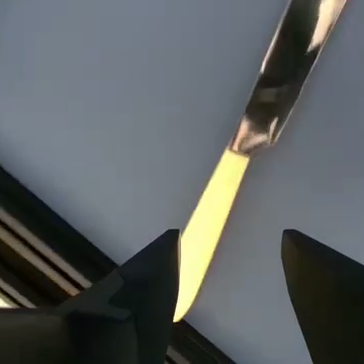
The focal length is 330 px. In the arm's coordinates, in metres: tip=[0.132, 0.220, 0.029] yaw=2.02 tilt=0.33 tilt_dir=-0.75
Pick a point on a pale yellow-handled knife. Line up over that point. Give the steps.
Pale yellow-handled knife: pixel (217, 203)
Going straight down, the gripper lands at: (246, 201)
Gap right in the picture: about -0.012 m
Gap up in the picture: about -0.003 m
Picture right, in the arm's axes = (cos(yaw), sin(yaw)) = (cos(2.02), sin(2.02)) = (-0.434, 0.901)
Picture up, in the arm's axes = (-sin(yaw), cos(yaw)) = (-0.901, -0.434)
Move = gap right * picture right + gap up * picture up = -0.012 * (-0.434, 0.901) + (-0.003) * (-0.901, -0.434) = (0.008, -0.010) m
New position = tip + move = (0.132, 0.220) + (0.008, -0.010) = (0.140, 0.210) m
Length of the move = sqrt(0.008^2 + (-0.010)^2) = 0.013 m
Lined up before the move (within 0.02 m)? 0.013 < 0.02, so yes
